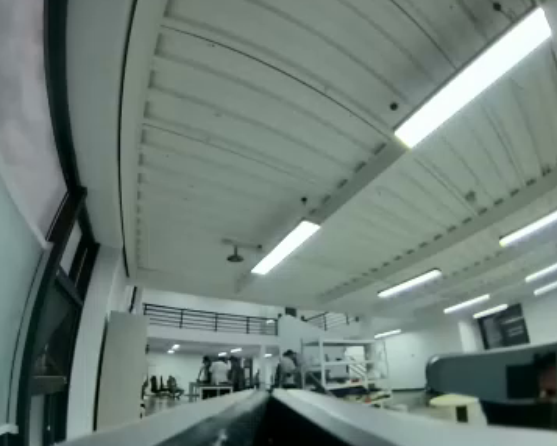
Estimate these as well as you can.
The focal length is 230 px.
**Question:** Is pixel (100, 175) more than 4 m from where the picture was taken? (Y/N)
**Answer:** N.

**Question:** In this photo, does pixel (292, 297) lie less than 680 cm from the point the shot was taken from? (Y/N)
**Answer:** Y.

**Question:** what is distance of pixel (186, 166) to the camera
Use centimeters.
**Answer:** The depth is 185.9 cm.

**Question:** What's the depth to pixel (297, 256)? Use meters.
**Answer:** The camera is 3.246 m from pixel (297, 256).

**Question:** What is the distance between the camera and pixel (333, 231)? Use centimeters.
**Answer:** Pixel (333, 231) sits about 277.4 cm away.

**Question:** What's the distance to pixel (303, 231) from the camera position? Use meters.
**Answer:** About 2.087 m.

